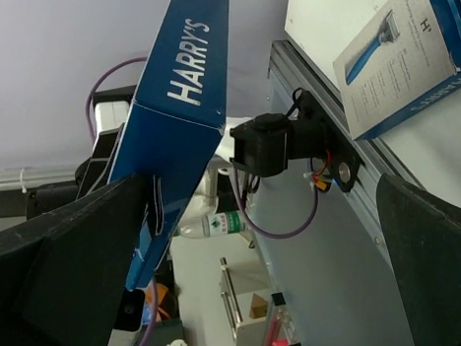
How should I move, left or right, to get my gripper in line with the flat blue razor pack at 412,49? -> right
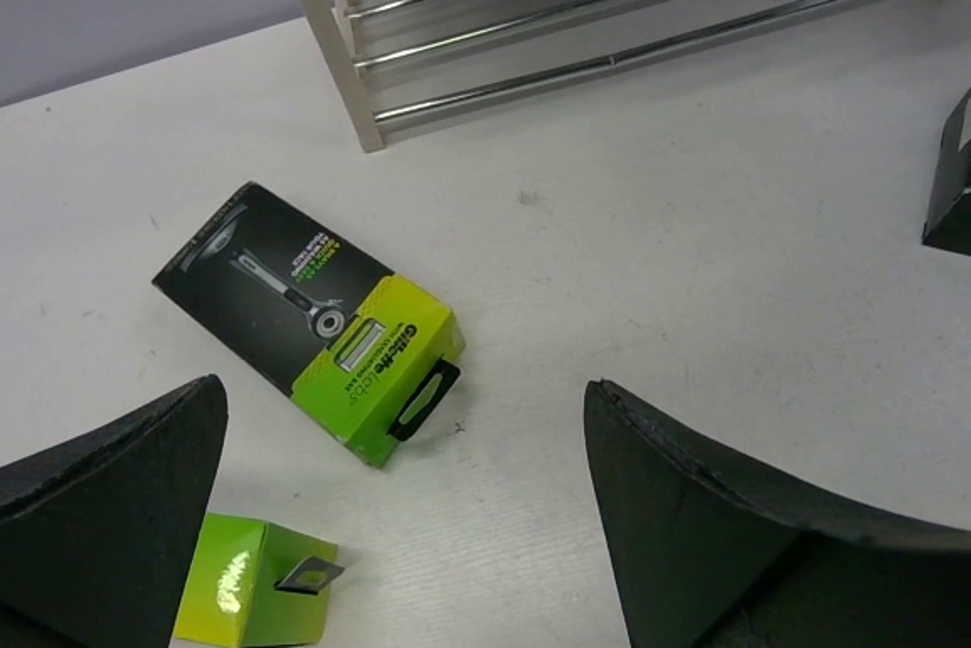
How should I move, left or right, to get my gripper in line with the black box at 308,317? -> left
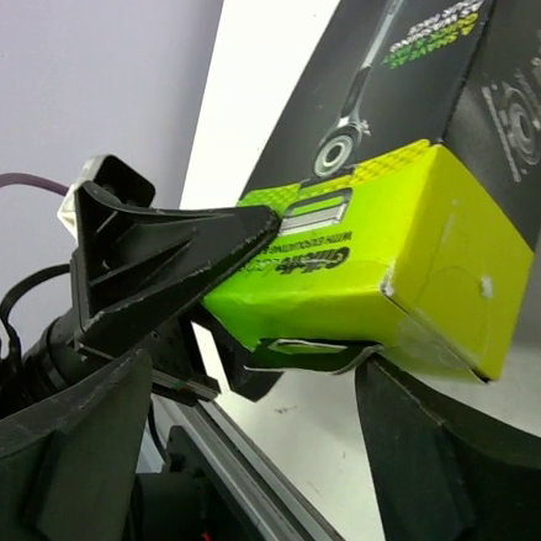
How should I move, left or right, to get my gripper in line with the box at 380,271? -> right
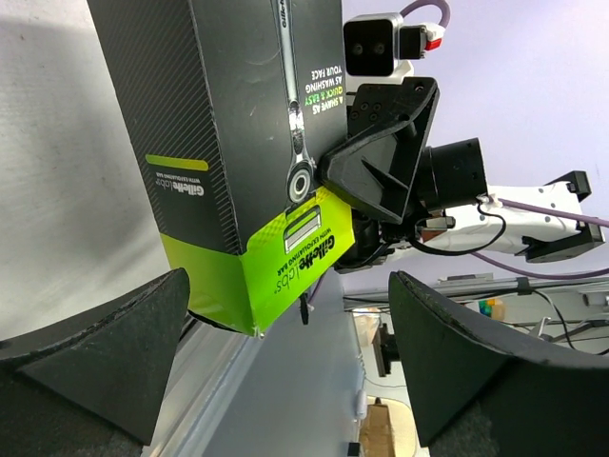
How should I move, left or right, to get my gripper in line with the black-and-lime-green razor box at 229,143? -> left
